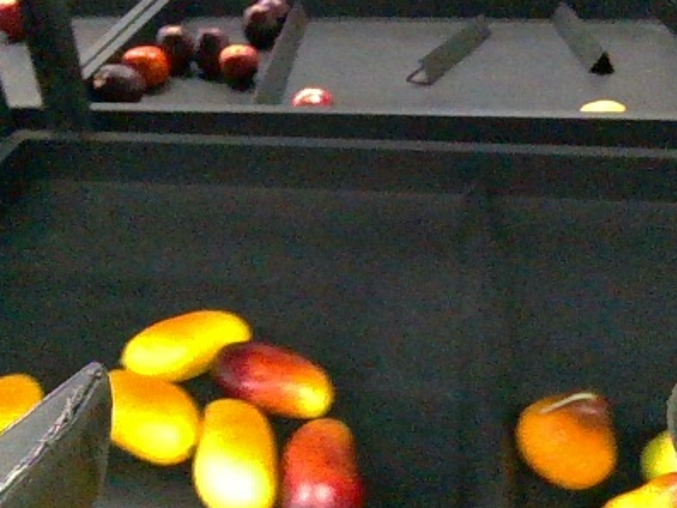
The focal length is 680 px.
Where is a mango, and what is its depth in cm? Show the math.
Location: (175, 348)
Endpoints: (125, 366), (246, 326)
Size in the image = sqrt((246 - 125)^2 + (366 - 326)^2) = 127 px
Physical size ≈ 12.3 cm
Depth = focal length * physical size / size in the image = 680 * 12.3 / 127 = 65.9 cm
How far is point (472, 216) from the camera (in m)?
0.874
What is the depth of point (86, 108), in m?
1.023
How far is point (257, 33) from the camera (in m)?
1.464
